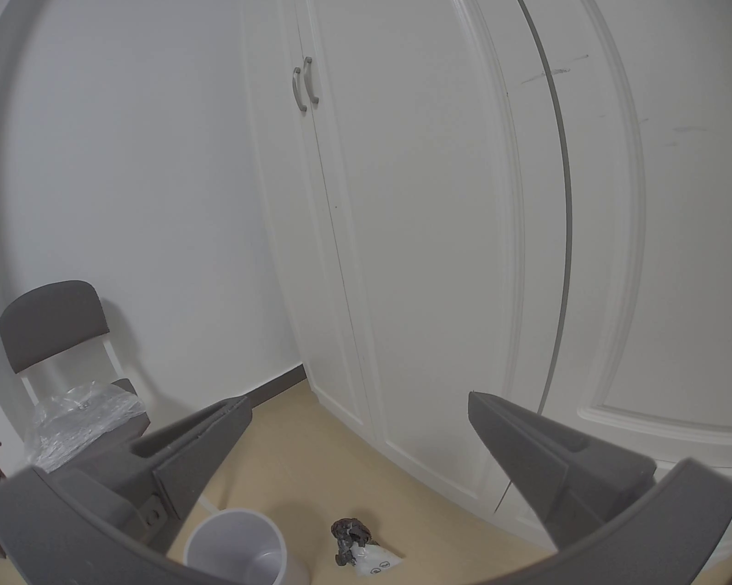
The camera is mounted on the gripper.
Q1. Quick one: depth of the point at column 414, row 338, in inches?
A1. Maybe 16.1 in.

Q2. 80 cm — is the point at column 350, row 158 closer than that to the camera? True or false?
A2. True

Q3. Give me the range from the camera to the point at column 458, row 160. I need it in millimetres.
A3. The point at column 458, row 160 sits about 247 mm away.

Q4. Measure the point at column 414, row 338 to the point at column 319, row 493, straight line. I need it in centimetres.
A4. Best guess: 62.3 cm.

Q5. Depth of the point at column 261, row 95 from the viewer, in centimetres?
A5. The depth is 50.6 cm.

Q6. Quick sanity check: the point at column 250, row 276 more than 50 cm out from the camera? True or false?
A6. True

